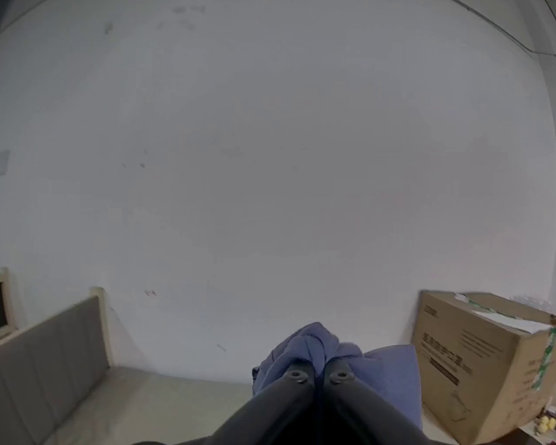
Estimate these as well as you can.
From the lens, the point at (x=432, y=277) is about 1013mm away.
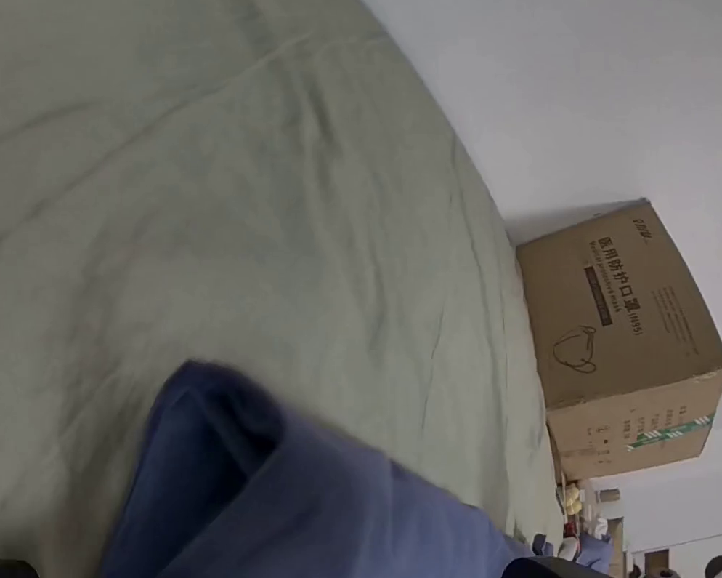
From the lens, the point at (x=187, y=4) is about 219mm away.
